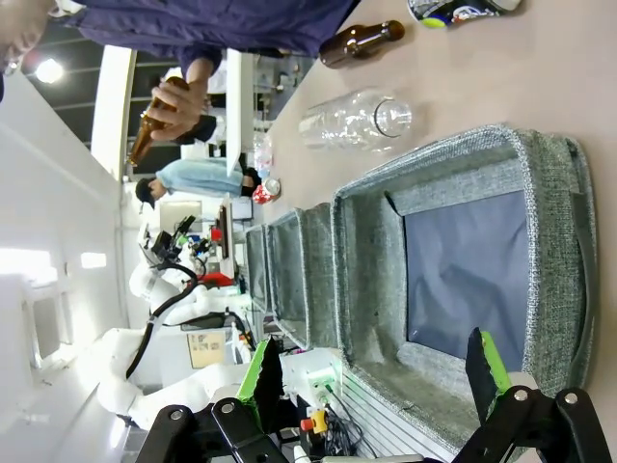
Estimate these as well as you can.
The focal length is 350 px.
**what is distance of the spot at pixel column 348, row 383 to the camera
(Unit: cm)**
Depth: 90.0 cm.

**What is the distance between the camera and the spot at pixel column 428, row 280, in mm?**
Estimated at 366 mm.

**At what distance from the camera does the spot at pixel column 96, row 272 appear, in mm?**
About 4150 mm.

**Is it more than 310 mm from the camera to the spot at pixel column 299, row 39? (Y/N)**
Y

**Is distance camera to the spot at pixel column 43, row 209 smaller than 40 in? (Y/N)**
N

